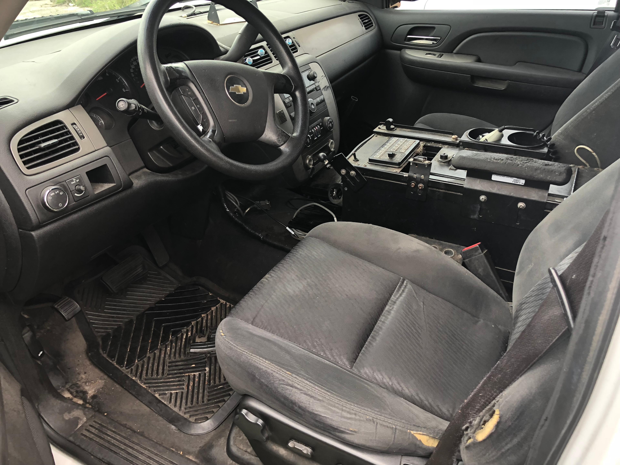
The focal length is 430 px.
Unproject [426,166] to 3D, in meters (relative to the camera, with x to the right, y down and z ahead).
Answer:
(0.37, -0.21, 1.37)

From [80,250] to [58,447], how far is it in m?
0.57

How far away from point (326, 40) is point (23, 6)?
1.68 metres

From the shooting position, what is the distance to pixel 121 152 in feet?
4.01

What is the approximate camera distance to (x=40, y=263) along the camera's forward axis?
3.61 feet

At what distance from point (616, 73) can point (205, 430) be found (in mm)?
1656

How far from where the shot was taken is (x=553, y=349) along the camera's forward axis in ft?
1.67

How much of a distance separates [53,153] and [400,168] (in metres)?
1.01

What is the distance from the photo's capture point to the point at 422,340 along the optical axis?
911mm

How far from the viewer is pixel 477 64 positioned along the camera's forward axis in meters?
2.26

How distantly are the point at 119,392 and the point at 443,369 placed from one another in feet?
3.52

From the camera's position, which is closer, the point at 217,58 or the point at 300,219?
the point at 217,58

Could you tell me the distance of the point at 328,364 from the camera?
850 mm

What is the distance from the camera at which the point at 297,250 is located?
1147 mm

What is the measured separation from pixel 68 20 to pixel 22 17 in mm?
241

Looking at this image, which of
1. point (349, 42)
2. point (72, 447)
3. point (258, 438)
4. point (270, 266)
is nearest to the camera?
point (258, 438)

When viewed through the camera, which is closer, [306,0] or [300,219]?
[300,219]

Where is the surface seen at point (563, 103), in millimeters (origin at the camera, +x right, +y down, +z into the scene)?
(990, -504, 1675)

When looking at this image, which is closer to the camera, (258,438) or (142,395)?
(258,438)

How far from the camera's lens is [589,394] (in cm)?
44

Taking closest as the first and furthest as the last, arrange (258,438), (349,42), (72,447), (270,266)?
(258,438) < (72,447) < (270,266) < (349,42)

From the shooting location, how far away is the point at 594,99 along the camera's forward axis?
1.33 metres

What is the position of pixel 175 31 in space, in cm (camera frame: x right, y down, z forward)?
(-40, -60, 128)
